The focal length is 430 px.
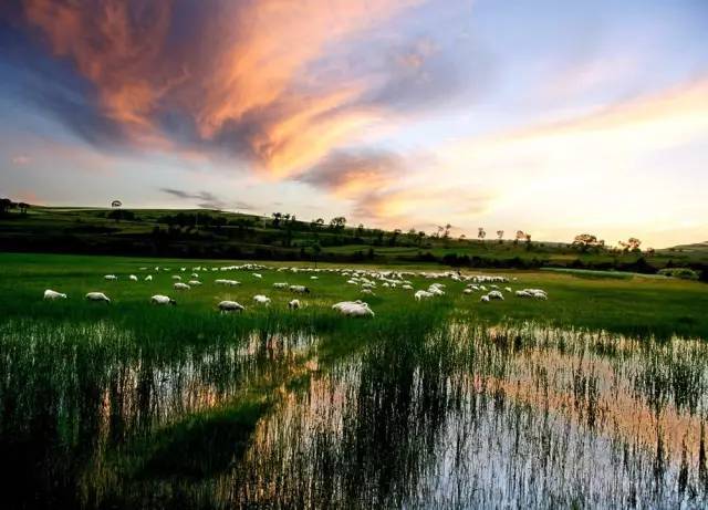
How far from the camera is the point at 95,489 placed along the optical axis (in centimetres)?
548

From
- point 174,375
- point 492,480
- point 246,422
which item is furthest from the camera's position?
point 174,375

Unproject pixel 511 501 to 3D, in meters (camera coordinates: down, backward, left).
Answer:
(3.33, -5.86, -2.13)

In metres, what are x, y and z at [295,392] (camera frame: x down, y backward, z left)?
(3.02, -9.56, 1.28)

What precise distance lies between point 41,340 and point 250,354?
17.6 feet

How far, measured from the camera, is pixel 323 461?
6418 millimetres

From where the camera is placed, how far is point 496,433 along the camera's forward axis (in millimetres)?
7934

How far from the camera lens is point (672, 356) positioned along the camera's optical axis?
44.6ft

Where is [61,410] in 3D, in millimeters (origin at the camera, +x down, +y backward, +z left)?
(2722, -7578, 5106)

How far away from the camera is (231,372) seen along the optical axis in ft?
34.9

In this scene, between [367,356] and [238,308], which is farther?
[238,308]

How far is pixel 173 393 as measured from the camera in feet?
29.4

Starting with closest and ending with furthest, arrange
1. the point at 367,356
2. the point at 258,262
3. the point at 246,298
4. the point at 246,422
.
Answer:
the point at 246,422 < the point at 367,356 < the point at 246,298 < the point at 258,262

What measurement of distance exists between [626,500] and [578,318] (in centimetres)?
1830

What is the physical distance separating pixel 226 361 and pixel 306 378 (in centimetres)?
236

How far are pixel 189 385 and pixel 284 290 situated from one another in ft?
67.9

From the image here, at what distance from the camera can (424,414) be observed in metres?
8.73

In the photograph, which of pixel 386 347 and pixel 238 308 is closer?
pixel 386 347

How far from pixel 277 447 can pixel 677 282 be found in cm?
6660

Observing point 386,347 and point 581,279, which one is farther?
point 581,279

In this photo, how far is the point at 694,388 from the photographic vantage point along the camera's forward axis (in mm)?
10758

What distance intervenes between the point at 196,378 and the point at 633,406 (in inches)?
387

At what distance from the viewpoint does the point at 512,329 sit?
18625mm
